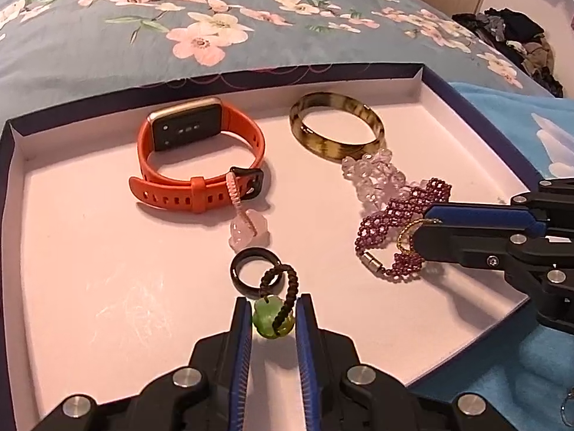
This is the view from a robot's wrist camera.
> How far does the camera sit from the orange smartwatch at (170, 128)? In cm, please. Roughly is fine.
It's 18 centimetres away.
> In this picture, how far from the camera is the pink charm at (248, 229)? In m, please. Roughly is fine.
That's 0.16 metres.
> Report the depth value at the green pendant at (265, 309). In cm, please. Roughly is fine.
About 12 centimetres.
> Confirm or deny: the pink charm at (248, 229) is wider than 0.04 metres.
no
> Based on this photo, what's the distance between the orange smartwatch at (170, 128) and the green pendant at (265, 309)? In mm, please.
Around 111 millimetres, point to point.
